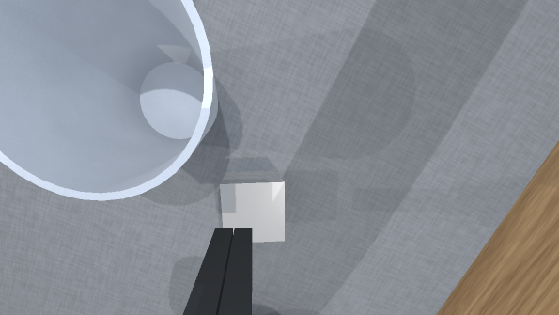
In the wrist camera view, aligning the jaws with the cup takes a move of 3.1 inches to the left and 3.4 inches up.
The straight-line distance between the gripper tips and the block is 1.8 inches.
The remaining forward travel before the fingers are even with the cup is 1.1 inches.
